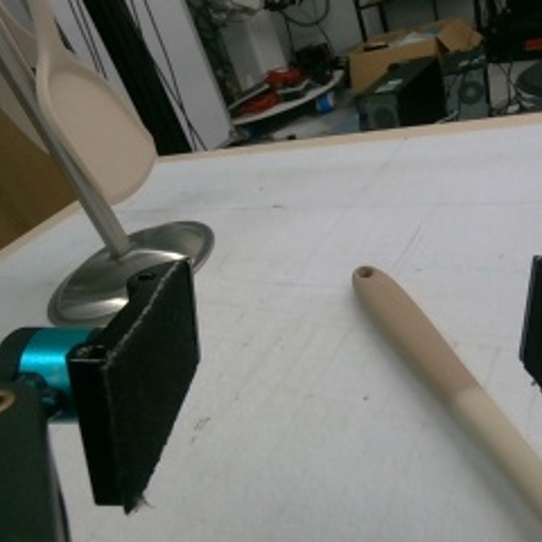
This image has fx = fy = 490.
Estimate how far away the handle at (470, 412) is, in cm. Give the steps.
True size ~ 1.4 cm
Edges: (461, 420), (489, 398)
Size in the image = sqrt((489 - 461)**2 + (420 - 398)**2) = 36 px
Depth = focal length * true size / size in the image = 490 * 1.4 / 36 = 19.1 cm
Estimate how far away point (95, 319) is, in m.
0.360
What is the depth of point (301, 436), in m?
0.218
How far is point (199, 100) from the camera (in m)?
2.601
